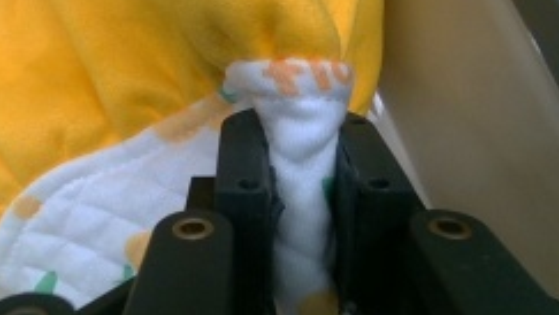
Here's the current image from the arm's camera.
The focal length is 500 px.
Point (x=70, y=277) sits 13.0 centimetres from the camera.
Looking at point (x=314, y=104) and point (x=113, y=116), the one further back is point (x=113, y=116).
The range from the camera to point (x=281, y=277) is 8.8 centimetres.
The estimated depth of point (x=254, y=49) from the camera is 7.9 centimetres.
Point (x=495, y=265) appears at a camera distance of 6.6 centimetres.
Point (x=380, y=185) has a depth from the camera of 8.0 centimetres.
